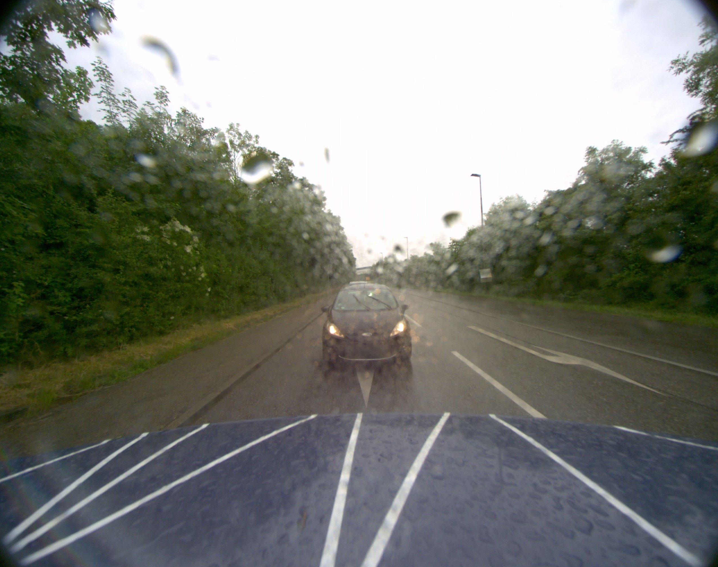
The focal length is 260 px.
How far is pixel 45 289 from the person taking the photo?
14.7ft

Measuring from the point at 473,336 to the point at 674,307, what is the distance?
7.88 metres

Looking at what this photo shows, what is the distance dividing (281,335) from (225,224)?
21.5 feet

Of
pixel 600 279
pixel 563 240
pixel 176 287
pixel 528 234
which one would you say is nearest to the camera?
pixel 176 287

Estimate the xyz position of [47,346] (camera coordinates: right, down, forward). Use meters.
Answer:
(-5.38, 1.10, 4.48)

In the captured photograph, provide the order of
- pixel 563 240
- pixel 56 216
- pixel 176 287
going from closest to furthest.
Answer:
pixel 56 216
pixel 176 287
pixel 563 240

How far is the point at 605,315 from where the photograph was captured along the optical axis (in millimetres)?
9834

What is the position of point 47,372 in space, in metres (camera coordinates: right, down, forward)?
(-5.28, 1.51, 4.40)

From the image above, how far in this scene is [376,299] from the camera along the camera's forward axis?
6.86 m

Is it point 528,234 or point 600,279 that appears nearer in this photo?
point 600,279

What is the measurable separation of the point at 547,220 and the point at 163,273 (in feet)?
65.4

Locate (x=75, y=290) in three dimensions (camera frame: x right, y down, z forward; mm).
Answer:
(-5403, 143, 4950)

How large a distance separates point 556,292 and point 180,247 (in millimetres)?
19419

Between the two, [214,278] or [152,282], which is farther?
[214,278]

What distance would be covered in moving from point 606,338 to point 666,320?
376 cm

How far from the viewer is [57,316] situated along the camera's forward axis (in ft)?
14.8

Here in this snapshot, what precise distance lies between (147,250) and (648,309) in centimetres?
1617

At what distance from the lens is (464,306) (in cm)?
1449

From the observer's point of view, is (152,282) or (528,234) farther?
(528,234)

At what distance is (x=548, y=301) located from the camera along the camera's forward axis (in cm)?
1457

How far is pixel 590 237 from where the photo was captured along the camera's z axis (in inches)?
504

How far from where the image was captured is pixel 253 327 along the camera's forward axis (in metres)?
9.93

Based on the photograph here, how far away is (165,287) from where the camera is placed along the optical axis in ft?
22.9
